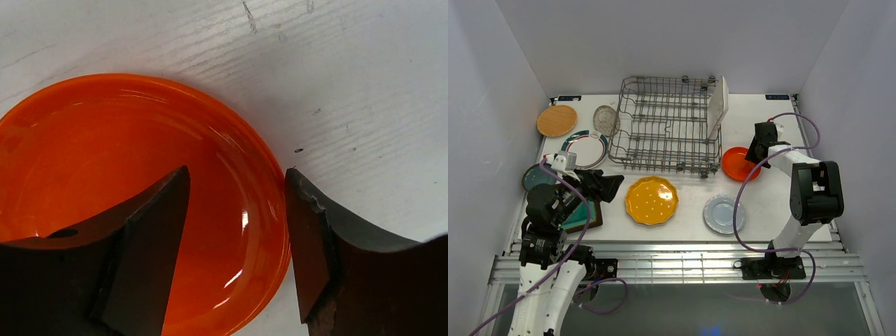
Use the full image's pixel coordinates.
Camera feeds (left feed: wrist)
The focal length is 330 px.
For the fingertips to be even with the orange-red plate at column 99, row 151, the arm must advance 1.5 cm.
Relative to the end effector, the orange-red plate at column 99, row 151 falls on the left.
